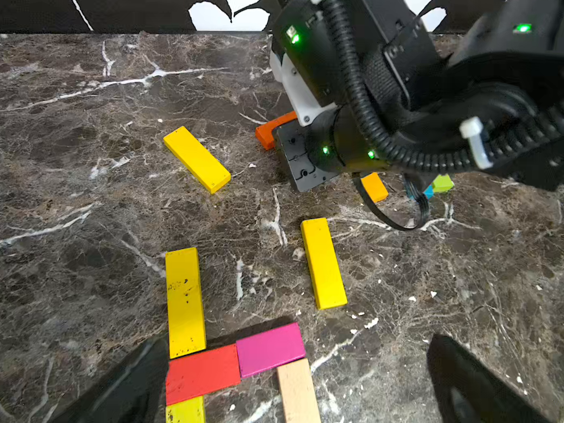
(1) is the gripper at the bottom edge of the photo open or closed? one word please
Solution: open
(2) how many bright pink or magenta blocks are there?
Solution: just one
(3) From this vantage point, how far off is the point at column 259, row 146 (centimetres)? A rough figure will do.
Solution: 36
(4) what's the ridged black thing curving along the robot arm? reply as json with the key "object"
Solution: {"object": "corrugated cable tube"}
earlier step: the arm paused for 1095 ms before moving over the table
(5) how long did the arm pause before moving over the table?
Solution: it paused for 1095 ms.
